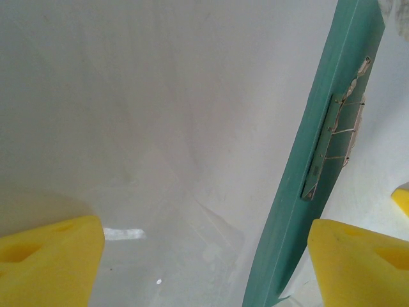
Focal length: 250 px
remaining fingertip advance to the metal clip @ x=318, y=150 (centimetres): 13
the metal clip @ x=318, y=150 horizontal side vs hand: right
